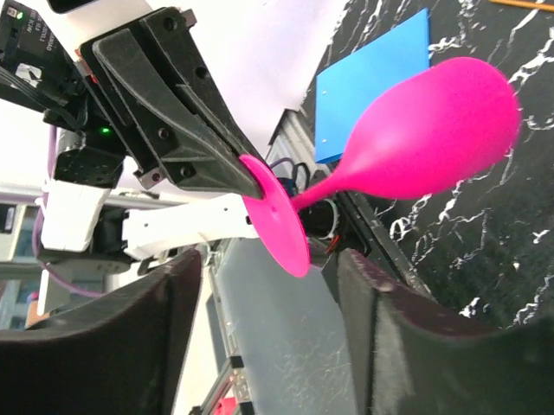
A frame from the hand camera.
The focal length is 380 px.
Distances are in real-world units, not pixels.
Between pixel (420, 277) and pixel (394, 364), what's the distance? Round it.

40 centimeters

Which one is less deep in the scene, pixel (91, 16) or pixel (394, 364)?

pixel (394, 364)

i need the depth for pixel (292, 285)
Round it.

70 centimeters

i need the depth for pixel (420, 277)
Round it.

44 centimeters

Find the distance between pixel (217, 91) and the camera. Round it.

22 centimeters

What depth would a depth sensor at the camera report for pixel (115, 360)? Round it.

7 centimeters

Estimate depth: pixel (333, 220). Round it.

58 centimeters

